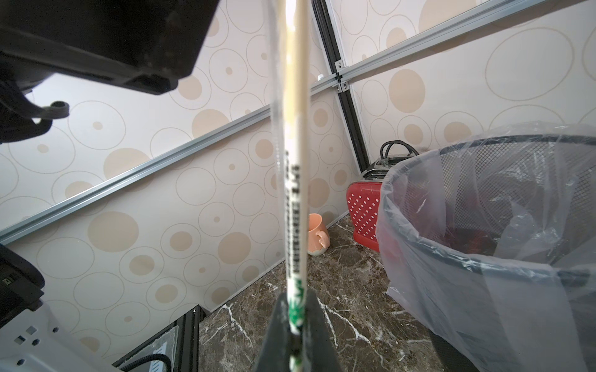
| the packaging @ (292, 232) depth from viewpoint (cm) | 6.2 |
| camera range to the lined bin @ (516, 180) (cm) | 28.9 |
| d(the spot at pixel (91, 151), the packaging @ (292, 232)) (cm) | 65.1 |
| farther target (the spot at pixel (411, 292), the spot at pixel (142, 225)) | spot at pixel (142, 225) |
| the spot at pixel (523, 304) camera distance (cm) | 15.3 |
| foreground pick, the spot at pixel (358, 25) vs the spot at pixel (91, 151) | spot at pixel (91, 151) |
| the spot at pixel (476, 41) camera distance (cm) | 37.7 |
